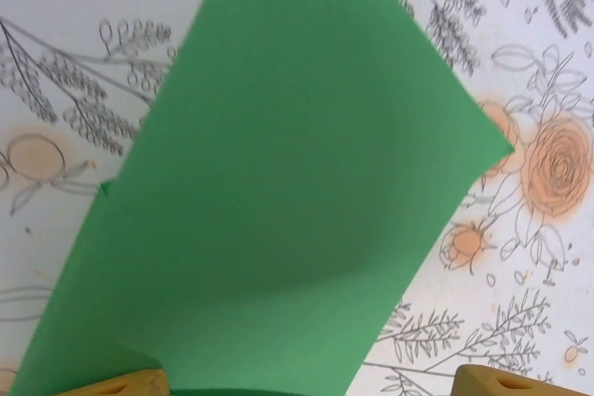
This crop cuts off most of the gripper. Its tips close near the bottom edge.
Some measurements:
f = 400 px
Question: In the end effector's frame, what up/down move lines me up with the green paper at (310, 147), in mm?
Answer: 49 up

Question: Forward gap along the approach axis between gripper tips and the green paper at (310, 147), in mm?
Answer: 34

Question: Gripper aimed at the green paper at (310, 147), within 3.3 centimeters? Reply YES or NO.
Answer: NO

